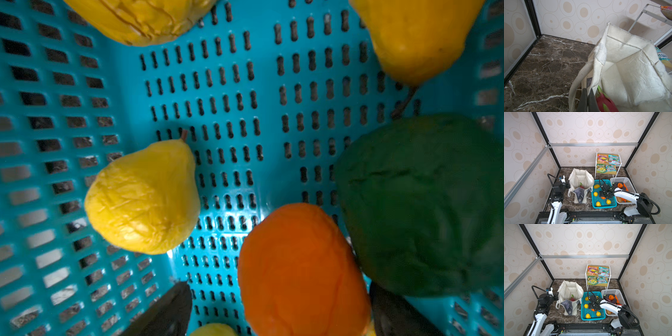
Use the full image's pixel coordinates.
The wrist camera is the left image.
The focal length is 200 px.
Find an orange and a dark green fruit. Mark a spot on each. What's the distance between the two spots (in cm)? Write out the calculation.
Orange: pixel (301, 278), depth ≈ 7.9 cm
Dark green fruit: pixel (434, 204), depth ≈ 5.7 cm
Difference in the image plane ≈ 4.7 cm
Depth difference = 7.9 - 5.7 = 2.2 cm
Distance = √(difference in the image plane² + depth difference²) = √(4.7² + 2.2²) = 5.2 cm
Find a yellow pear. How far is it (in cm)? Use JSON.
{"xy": [143, 198], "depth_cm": 9.8}
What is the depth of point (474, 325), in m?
0.10
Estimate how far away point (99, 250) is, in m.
0.12
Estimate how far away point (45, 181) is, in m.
0.10
